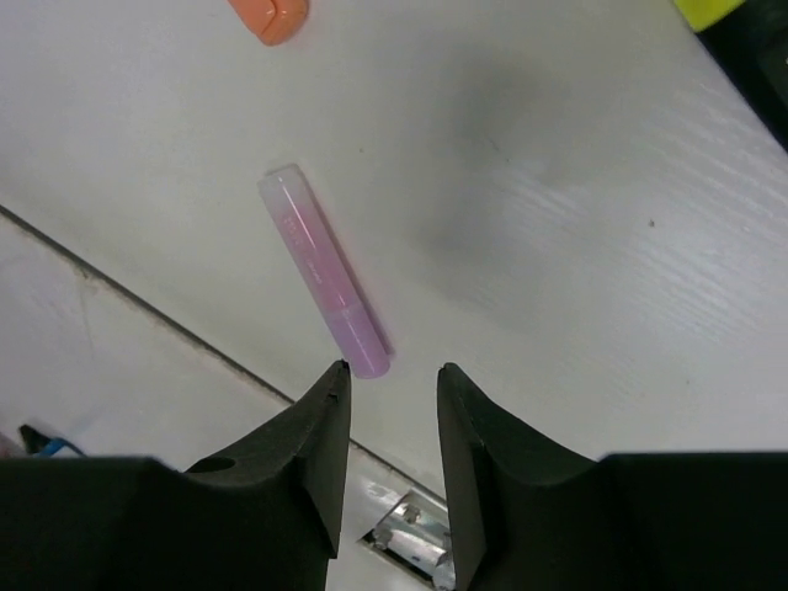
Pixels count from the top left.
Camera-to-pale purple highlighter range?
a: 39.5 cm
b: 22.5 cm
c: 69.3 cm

b: 22.5 cm

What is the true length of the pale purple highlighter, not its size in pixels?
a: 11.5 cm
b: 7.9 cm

a: 11.5 cm

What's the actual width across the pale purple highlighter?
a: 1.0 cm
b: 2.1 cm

b: 2.1 cm

